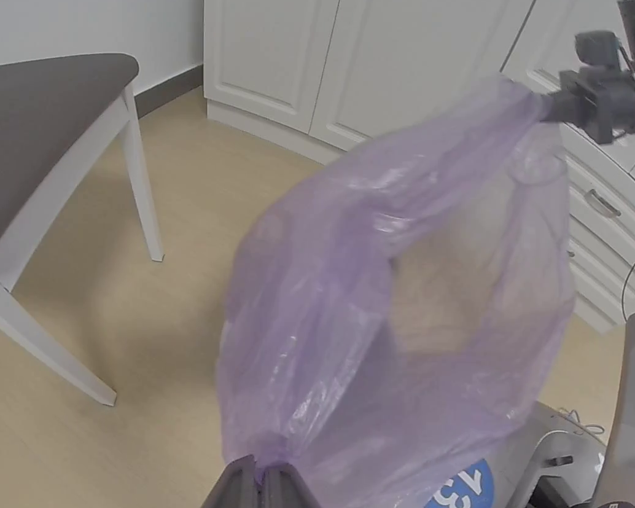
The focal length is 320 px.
What's the camera depth reading for the point at x=120, y=388? Use inches. Leave out the unit.

18.2

Along the viewing direction, how far away is the point at x=177, y=258? Use inches. Leave out the unit.

26.5

Please tell me the depth of the point at x=163, y=21 as seen from the camera. Use inches. Leave out the unit.

34.9

Between the point at x=92, y=323 and the point at x=231, y=249, how much farther out is the latter? Use inches. Leave out the unit.

8.5

hey which is further back, the point at x=157, y=341 or the point at x=124, y=65

point at x=157, y=341

What is the Euclidean distance between the point at x=231, y=249 and the point at x=157, y=341? Use inches. Leave out the unit.

11.2

